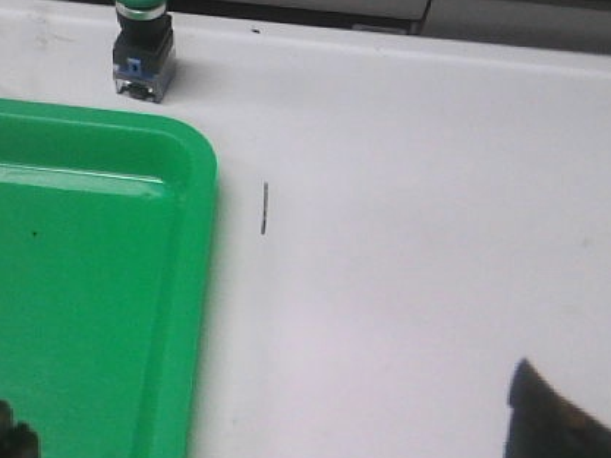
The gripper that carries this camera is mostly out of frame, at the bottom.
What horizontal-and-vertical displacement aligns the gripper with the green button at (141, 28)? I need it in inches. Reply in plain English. Along its own axes, the gripper should go toward the green button at (141, 28) by 2.7 inches left and 1.8 inches up.
